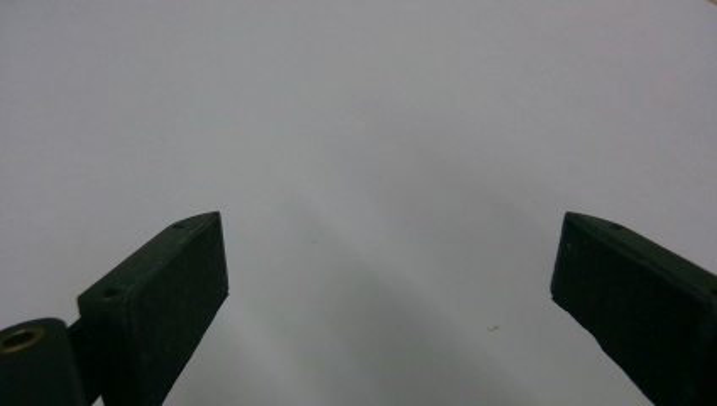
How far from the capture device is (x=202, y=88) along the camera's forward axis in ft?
0.630

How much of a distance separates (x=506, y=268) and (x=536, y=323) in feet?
0.079

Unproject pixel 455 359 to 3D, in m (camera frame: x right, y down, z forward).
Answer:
(0.036, 0.057, 0.133)

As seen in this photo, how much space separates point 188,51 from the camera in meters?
0.206

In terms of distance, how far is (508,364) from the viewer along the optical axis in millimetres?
135

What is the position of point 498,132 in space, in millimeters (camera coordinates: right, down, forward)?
(75, -37, 196)

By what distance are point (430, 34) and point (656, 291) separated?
0.209 m

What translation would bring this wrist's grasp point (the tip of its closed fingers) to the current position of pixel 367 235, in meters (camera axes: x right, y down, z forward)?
(-0.005, 0.008, 0.044)

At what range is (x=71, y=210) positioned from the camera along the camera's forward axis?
0.493ft

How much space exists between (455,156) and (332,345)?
0.356 ft

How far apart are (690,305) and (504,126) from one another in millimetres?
152

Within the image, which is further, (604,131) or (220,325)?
(604,131)

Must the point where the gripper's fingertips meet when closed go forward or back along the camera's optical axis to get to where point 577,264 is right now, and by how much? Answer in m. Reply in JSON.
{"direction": "back", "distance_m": 0.025}

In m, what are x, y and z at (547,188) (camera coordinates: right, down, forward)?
(0.093, -0.007, 0.180)

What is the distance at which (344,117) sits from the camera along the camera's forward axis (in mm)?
191

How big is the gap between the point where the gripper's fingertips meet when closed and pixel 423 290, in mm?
47

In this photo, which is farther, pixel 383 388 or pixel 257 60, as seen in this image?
pixel 257 60

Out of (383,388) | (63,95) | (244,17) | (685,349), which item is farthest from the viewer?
(244,17)

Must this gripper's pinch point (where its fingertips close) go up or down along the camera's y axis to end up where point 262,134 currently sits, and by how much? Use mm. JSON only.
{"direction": "up", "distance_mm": 40}

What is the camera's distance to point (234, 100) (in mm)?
190

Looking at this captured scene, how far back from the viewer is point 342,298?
0.141 metres

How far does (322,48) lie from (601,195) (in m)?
0.171

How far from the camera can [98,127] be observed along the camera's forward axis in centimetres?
17.3

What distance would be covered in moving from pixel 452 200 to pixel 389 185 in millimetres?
30

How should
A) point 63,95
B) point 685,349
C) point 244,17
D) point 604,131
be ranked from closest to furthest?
point 685,349 → point 63,95 → point 604,131 → point 244,17

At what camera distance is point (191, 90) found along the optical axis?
0.191 metres

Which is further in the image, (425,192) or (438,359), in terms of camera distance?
(425,192)
